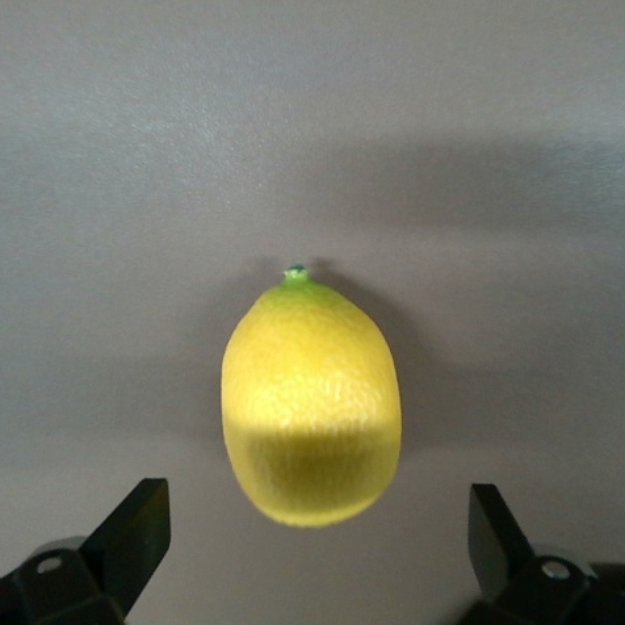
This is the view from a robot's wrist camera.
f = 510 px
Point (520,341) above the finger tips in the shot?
Yes.
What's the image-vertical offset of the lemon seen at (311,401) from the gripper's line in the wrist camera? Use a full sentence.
To line the gripper up with the lemon seen at (311,401) in its own frame, it must move 3.6 centimetres up.
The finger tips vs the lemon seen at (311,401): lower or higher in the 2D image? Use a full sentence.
The finger tips are lower in the 2D image.
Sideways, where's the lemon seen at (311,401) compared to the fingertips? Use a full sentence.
The horizontal offset in the image from the tool tip to the lemon seen at (311,401) is 0.2 centimetres to the left.
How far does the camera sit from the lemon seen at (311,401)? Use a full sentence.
The photo places the lemon seen at (311,401) at a depth of 15.7 centimetres.
